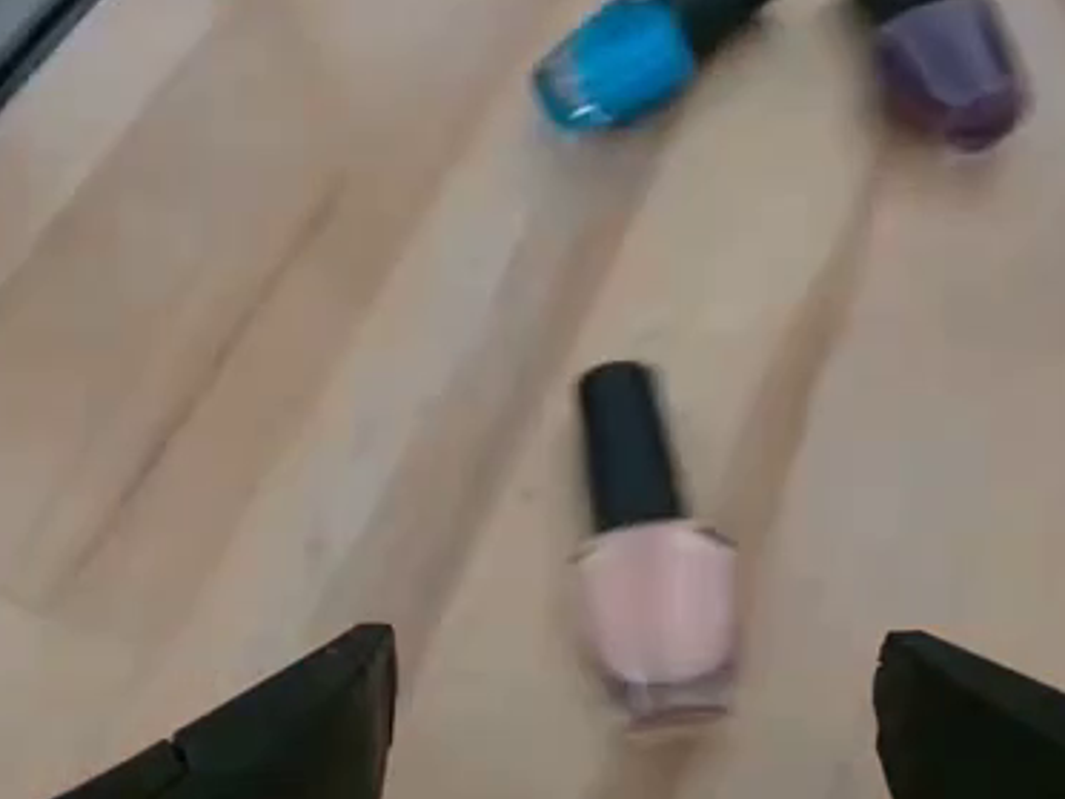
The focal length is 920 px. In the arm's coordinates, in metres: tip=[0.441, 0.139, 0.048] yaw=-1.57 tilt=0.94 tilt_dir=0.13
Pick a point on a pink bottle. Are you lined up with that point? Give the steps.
Pink bottle: at (651, 568)
Spot straight below the gripper: (652, 763)
Error right in the image: about 0.003 m
Error up in the image: about 0.026 m
Image right, in the arm's axes = (cos(yaw), sin(yaw)) = (cos(-1.57), sin(-1.57)) = (0.001, -1.000)
Image up, in the arm's axes = (-sin(yaw), cos(yaw)) = (1.000, 0.001)
Move = error right * image right + error up * image up = 0.003 * (0.001, -1.000) + 0.026 * (1.000, 0.001) = (0.026, -0.003) m
Goal = tip + move = (0.441, 0.139) + (0.026, -0.003) = (0.467, 0.136) m
Distance to move = sqrt(0.026^2 + (-0.003)^2) = 0.026 m
Lined up (within 0.02 m)? 0.026 >= 0.02, so no
